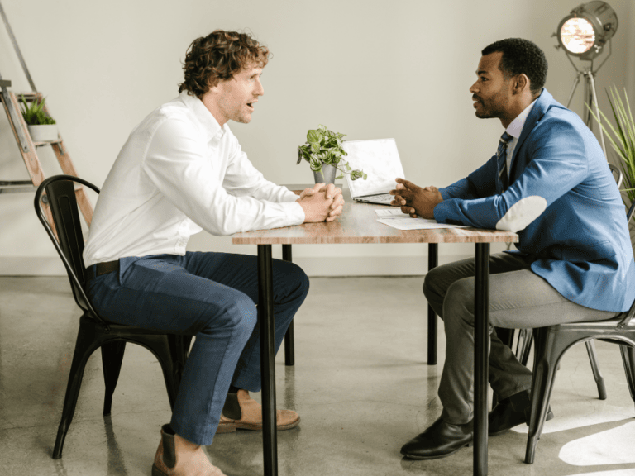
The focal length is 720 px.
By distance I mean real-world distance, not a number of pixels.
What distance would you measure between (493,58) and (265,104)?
8.66 ft

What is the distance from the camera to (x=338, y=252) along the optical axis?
16.1 feet

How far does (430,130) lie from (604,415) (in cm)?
263

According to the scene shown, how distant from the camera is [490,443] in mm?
2310

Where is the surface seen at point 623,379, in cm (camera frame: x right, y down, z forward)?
(121, 56, 285)

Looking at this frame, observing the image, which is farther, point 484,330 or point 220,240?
point 220,240

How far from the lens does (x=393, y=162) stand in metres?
2.77

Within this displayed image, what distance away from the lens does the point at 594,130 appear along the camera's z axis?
4667 mm

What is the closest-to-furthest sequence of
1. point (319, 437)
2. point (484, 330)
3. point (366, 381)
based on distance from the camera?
point (484, 330) < point (319, 437) < point (366, 381)

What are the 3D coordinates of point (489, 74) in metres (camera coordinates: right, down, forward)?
(0.54, -0.52, 2.27)

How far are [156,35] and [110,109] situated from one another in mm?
567

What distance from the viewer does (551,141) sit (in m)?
2.08

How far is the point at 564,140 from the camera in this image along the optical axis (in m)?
2.08

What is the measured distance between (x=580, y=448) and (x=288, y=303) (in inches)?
40.7

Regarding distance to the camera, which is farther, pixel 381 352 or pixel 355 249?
pixel 355 249

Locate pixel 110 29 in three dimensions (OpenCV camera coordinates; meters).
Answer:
(-1.32, -1.34, 4.67)

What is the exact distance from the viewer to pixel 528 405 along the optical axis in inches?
91.6

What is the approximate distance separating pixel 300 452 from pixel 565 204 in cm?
112

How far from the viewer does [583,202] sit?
2.13m

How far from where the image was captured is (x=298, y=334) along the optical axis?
3.58 metres

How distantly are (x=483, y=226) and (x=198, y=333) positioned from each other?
2.76 feet

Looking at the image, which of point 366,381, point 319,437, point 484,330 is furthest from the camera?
point 366,381

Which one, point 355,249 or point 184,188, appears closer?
point 184,188
